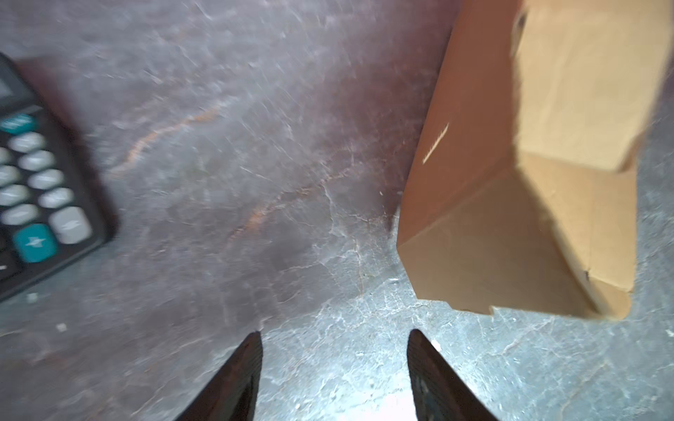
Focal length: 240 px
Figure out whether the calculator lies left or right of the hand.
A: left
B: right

A

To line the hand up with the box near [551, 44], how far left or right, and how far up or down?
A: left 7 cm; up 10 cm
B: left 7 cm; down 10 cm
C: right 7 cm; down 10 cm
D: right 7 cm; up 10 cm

D

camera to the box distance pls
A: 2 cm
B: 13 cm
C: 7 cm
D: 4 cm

C

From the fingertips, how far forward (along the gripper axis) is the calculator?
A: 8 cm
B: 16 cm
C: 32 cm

A

